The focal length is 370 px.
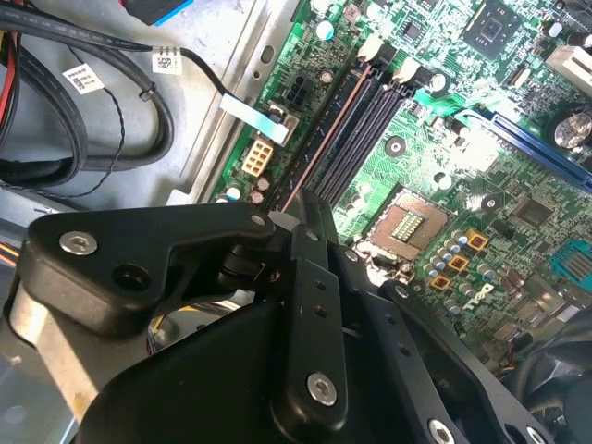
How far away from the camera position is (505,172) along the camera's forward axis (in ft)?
0.711

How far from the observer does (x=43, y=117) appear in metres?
0.201

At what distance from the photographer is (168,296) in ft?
0.300

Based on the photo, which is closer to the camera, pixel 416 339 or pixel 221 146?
pixel 416 339

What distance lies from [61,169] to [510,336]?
0.317 m

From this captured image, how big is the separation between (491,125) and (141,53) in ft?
0.609

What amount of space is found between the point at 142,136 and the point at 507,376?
0.270 metres

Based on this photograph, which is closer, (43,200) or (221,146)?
(43,200)

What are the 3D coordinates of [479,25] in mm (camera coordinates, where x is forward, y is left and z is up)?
(179, -91, 97)

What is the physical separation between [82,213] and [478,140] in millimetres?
202

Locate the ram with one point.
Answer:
[329, 134]

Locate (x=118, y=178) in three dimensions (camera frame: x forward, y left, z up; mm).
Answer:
(223, 108, 27)

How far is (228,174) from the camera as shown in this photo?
0.687 ft

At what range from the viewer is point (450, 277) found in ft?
0.818

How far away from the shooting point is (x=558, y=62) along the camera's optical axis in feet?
0.589

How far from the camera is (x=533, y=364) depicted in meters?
0.221

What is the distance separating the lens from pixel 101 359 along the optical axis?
6.2 centimetres

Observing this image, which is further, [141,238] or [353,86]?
[353,86]
